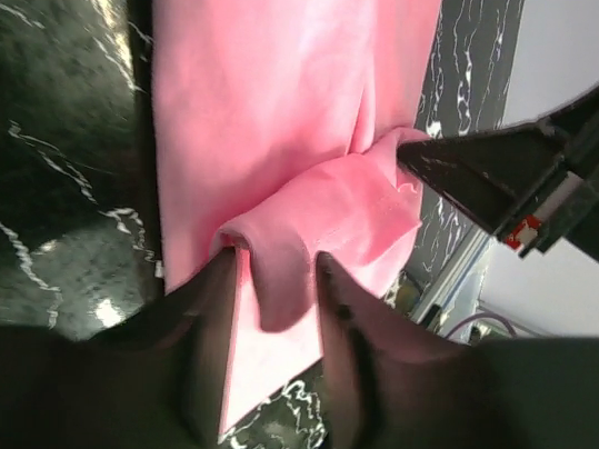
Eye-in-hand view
Input: What about the pink cloth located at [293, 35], within 4cm of the jaw tips?
Output: No.
